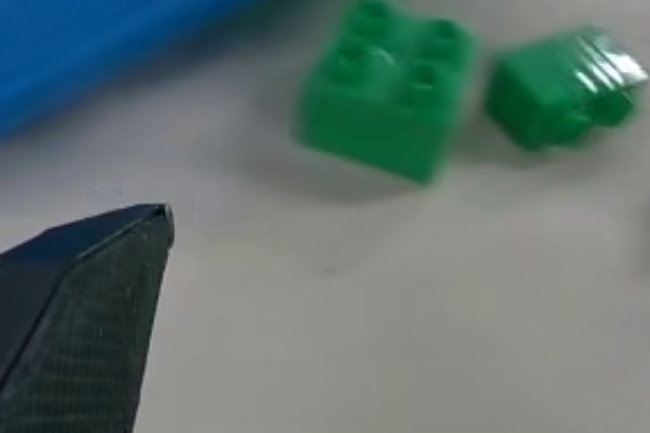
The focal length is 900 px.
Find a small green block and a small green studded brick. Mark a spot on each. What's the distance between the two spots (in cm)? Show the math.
Small green block: pixel (383, 91), depth: about 18.0 cm
Small green studded brick: pixel (560, 89), depth: about 19.3 cm
Gap across the image: about 3.8 cm
Depth gap = 19.3 - 18.0 = 1.3 cm
Distance = sqrt(gap across the image^2 + depth gap^2) = sqrt(3.8^2 + 1.3^2) = 4.0 cm
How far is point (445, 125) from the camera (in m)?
0.177
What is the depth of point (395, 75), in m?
0.184
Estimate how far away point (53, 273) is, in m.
0.073
